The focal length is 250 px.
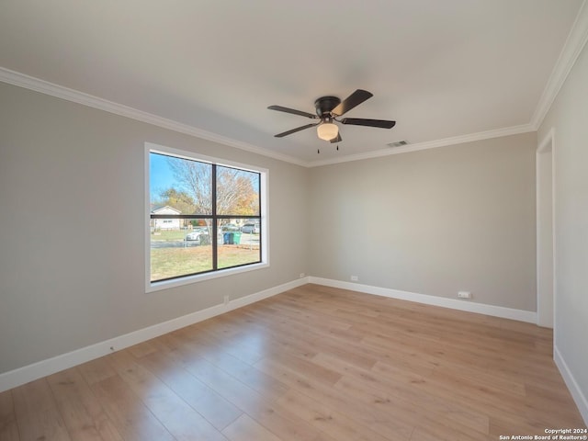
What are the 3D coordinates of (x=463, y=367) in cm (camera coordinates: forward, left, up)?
(239, -164, -142)

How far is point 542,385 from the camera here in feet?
6.91

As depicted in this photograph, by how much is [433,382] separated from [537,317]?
2311 millimetres

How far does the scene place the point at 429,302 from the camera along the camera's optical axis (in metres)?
4.12

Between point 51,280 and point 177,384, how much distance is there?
1556 millimetres

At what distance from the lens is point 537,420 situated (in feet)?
5.73

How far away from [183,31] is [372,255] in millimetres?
4254

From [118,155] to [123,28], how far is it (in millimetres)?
1519

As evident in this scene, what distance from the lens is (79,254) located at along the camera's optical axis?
2510mm

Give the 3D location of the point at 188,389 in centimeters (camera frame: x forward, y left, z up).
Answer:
(212, 90, -144)

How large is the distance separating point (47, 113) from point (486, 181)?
537 cm

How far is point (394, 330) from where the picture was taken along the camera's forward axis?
3.20 meters

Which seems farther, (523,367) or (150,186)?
(150,186)

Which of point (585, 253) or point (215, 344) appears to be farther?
point (215, 344)

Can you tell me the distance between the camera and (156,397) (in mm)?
2016

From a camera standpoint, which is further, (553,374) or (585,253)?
(553,374)

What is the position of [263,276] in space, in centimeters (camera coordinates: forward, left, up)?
(451, 56, -101)

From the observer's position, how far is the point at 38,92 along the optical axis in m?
2.29

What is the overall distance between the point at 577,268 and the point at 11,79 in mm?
4832

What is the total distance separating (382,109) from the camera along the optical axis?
9.37 ft

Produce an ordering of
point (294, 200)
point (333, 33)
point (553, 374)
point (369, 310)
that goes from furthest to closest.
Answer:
point (294, 200) > point (369, 310) > point (553, 374) > point (333, 33)

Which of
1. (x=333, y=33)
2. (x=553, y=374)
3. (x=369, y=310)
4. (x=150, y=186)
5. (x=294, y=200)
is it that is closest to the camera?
(x=333, y=33)

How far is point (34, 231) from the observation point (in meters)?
2.27
